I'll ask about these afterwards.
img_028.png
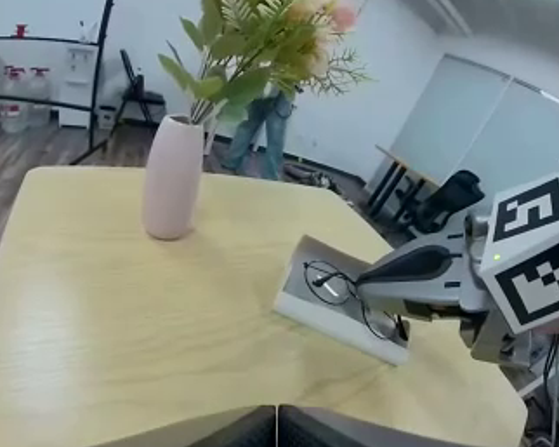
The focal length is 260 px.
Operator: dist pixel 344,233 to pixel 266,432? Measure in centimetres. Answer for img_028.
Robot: 42.5 cm or so.
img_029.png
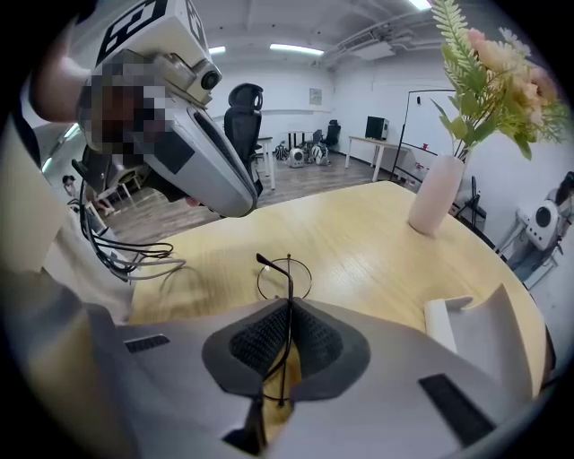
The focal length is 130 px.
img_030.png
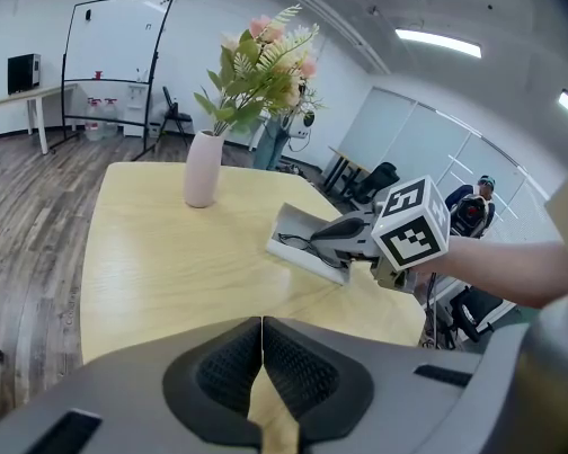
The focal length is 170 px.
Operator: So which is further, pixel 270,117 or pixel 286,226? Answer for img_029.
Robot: That would be pixel 270,117.
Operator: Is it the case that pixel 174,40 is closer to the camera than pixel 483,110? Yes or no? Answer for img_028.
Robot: yes
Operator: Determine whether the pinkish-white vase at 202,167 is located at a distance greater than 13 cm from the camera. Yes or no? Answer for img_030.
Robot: yes
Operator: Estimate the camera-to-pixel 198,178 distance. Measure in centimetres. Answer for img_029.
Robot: Approximately 6.8 cm.
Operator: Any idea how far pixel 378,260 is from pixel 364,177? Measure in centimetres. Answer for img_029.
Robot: I get 303.7 cm.
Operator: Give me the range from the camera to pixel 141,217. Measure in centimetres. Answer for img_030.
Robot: The depth is 21.4 cm.
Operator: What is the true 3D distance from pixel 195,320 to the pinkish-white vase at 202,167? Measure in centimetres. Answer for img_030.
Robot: Close to 21.7 cm.
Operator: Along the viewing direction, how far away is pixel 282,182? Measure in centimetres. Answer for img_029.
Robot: Pixel 282,182 sits about 233.6 cm away.
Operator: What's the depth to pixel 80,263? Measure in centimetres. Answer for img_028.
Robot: Close to 21.7 cm.
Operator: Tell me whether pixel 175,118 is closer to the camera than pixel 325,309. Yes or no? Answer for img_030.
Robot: no
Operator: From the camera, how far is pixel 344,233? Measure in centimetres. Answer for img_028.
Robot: About 48.3 cm from the camera.
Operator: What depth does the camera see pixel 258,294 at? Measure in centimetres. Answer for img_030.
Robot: Its depth is about 21.8 cm.
